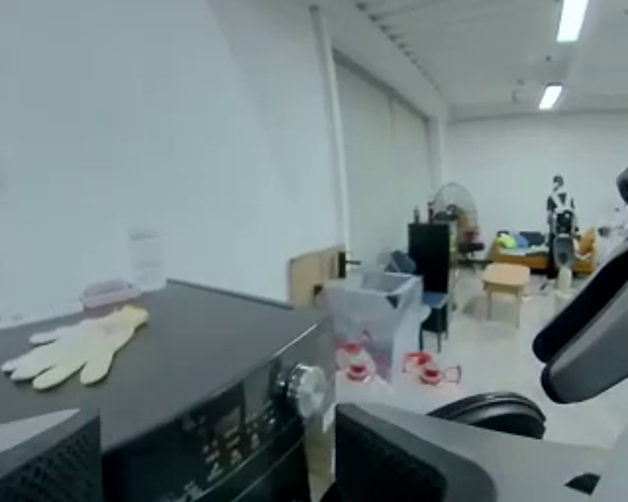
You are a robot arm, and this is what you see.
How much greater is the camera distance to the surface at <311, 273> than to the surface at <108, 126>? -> ~1.01 m
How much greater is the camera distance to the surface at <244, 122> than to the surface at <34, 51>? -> ~0.77 m
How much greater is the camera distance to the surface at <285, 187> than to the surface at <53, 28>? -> ~1.02 m
